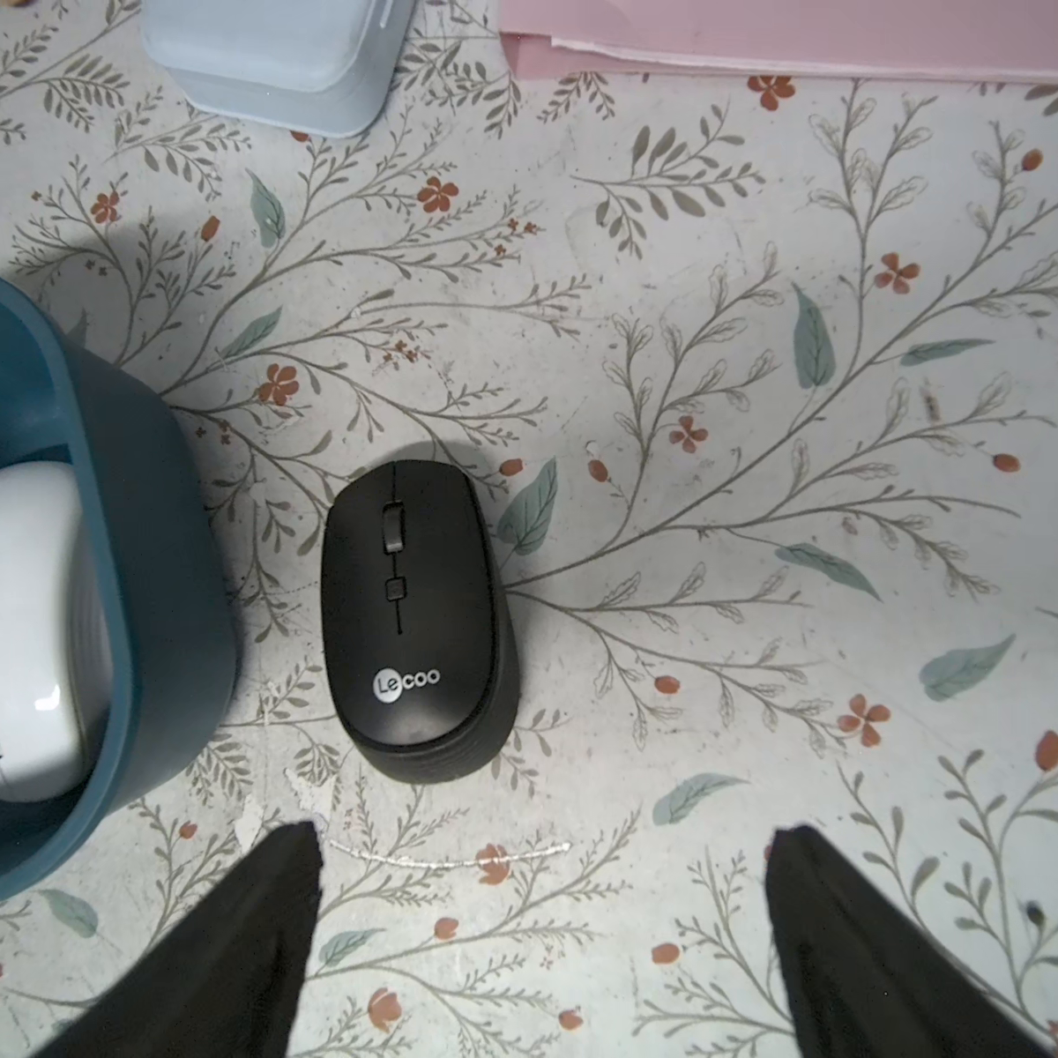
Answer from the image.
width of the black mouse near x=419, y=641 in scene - 0.059 m
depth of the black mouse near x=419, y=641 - 0.180 m
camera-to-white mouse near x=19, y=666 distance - 0.191 m
